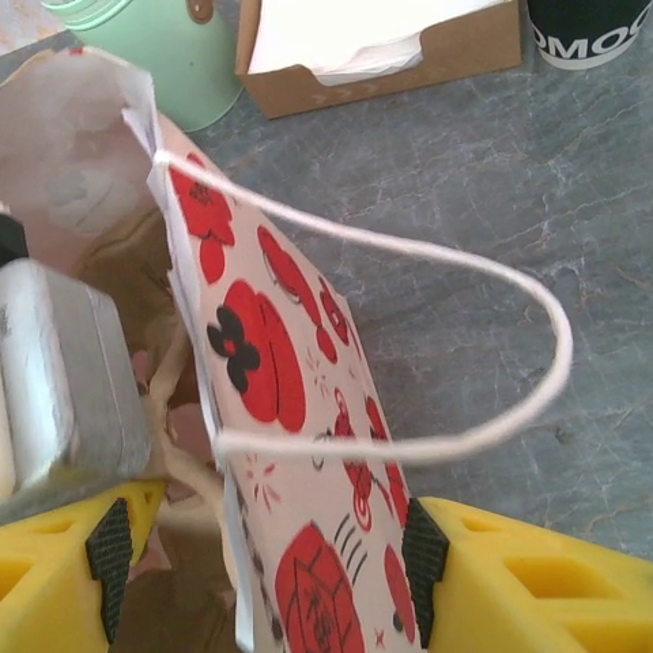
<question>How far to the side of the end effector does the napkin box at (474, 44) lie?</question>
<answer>14.3 centimeters right to line up with the napkin box at (474, 44).</answer>
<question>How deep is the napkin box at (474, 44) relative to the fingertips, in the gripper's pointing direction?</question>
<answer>The napkin box at (474, 44) is 34.0 centimeters ahead.</answer>
